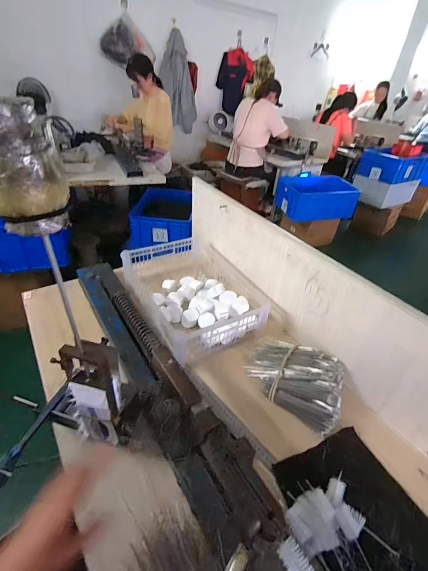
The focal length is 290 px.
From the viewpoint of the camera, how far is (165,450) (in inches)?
20.77

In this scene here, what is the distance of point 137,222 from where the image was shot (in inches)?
80.03

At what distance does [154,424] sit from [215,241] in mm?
622

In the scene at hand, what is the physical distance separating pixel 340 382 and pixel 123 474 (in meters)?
0.47

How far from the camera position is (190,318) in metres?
0.81

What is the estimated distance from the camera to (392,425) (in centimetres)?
62.2

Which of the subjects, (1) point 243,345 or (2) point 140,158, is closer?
(1) point 243,345

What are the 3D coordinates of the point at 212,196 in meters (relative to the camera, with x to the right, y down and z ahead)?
(-0.005, -0.280, 0.920)

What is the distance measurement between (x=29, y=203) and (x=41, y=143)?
0.168 ft

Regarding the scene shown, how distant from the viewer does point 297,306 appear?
76.4 cm

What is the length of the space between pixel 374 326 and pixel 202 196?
66.0 cm

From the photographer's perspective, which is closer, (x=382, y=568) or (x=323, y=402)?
(x=382, y=568)

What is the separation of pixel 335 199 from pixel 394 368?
2285 mm

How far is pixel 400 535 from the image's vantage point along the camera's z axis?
461 millimetres

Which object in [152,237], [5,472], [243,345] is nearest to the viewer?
[5,472]

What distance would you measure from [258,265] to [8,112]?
27.50 inches

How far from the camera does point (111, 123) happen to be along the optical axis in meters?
2.47

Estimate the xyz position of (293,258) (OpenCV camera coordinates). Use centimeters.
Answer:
(19.6, -6.6, 71.6)

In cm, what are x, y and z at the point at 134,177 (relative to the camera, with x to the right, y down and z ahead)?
(-51.8, -70.5, 191.0)

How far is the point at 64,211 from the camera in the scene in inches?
10.97

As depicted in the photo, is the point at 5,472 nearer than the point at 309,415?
Yes

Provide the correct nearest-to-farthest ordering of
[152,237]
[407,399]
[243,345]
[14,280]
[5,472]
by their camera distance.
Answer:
1. [5,472]
2. [407,399]
3. [243,345]
4. [14,280]
5. [152,237]

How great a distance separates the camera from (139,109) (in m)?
2.36
